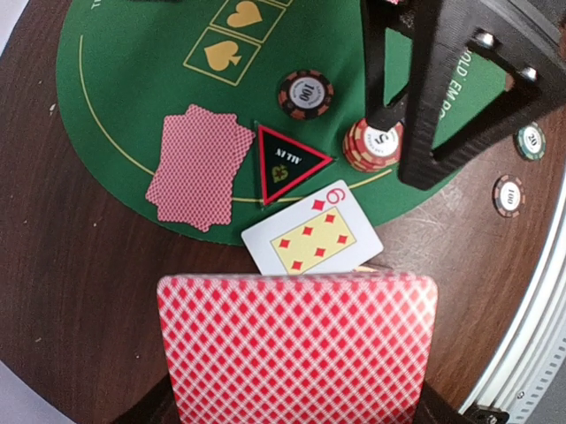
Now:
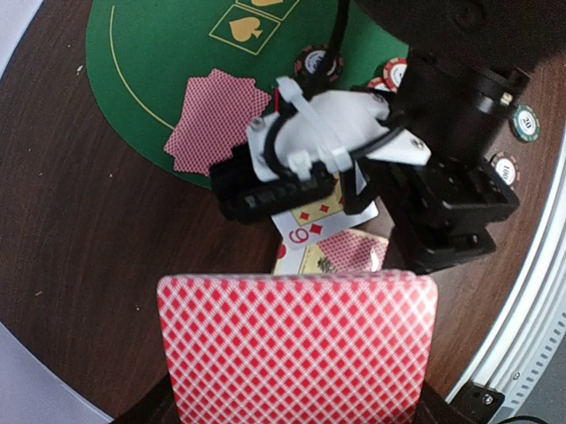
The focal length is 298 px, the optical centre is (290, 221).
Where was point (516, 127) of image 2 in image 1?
[522, 146]
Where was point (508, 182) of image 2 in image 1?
[513, 207]
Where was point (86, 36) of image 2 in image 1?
[56, 71]
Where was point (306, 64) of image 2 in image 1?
[291, 95]
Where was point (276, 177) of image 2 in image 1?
moved
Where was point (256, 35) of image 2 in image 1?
[235, 62]
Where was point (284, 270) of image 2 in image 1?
hidden
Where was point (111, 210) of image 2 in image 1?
[100, 261]
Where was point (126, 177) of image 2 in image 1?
[111, 227]
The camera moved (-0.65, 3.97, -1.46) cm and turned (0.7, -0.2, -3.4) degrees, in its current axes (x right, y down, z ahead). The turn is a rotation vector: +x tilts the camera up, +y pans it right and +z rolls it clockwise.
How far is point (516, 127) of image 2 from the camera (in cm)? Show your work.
Same point in image 1: (522, 146)
Lens distortion: too large to triangulate
Depth by eye ≈ 23.1 cm
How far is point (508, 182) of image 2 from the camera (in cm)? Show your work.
Same point in image 1: (513, 207)
Lens distortion: too large to triangulate
Depth by eye ≈ 23.8 cm
